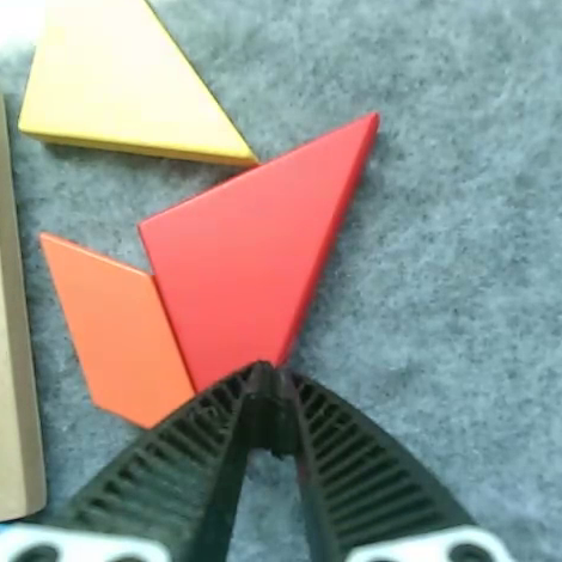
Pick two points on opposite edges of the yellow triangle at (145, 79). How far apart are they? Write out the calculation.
Real size ≈ 3.7 cm
Opposite edges: (136, 151), (154, 14)
Size in the image = √((154 − 136)² + (151 − 14)²) = 138 px
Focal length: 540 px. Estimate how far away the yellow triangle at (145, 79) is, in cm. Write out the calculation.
Depth = focal length × real size ÷ size in the image = 540 × 3.7 ÷ 138 = 14.5 cm
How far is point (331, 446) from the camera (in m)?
0.099
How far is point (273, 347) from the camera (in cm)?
12.6
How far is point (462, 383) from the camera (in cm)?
12.8
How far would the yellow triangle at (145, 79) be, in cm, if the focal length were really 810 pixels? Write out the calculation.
Depth = focal length × real size ÷ size in the image = 810 × 3.7 ÷ 138 = 21.7 cm
